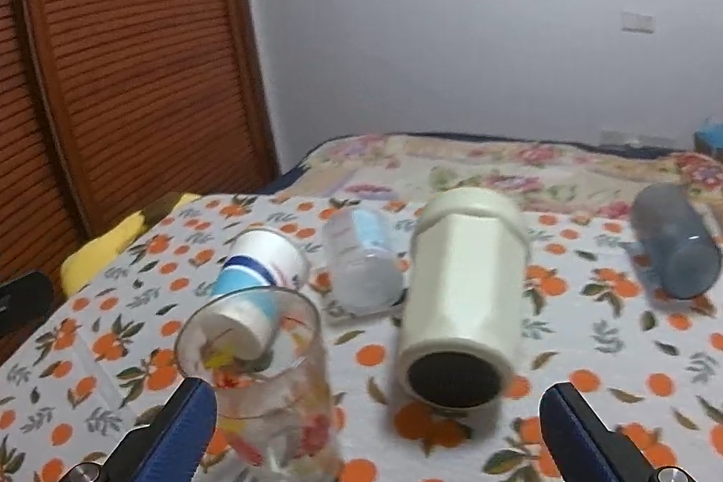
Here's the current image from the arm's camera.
Is the width of the cream tumbler above 0.11 metres? Write 1 for yes and 0 for no.
Answer: 0
